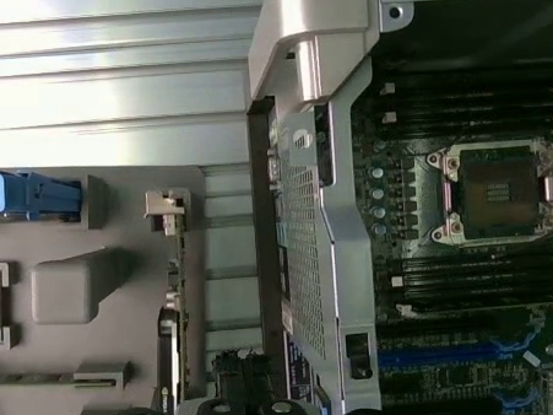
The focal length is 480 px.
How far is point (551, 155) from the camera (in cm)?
35.0
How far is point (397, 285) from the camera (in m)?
0.337
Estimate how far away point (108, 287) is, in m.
0.306
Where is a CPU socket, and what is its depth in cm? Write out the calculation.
Position in the image: (498, 183)
Edge pixels: (491, 143), (497, 243)
Size in the image = √((497 - 491)² + (243 - 143)²) = 100 px
True size ≈ 7.4 cm
Distance = focal length × true size / size in the image = 480 × 7.4 / 100 = 35.5 cm
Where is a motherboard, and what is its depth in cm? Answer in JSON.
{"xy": [481, 165], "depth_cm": 35.2}
